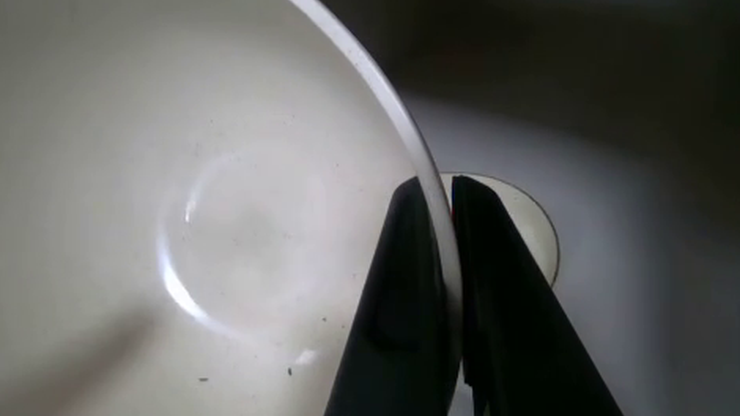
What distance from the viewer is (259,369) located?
17.1 cm

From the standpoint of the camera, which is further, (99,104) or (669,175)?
(669,175)

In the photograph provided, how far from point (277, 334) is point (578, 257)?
229 mm

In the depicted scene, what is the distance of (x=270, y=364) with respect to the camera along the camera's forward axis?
0.171 meters

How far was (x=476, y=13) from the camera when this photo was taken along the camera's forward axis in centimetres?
55.2

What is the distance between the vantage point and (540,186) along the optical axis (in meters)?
0.374

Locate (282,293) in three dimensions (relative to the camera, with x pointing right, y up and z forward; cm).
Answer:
(-2.8, -2.8, 17.0)

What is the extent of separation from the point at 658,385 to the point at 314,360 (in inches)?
8.26

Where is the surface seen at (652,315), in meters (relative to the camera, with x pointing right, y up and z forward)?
(0.167, -0.064, 0.292)

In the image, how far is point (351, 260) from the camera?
156 millimetres

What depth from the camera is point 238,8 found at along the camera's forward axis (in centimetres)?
12.6

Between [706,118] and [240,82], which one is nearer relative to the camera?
[240,82]

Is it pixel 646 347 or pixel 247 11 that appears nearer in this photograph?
pixel 247 11

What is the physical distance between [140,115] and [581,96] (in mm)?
363

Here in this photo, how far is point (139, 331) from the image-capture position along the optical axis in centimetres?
17.7

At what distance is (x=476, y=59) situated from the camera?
48.9 cm

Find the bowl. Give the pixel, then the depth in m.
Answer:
(188,208), 0.175 m

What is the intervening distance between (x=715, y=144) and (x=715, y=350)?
159 mm
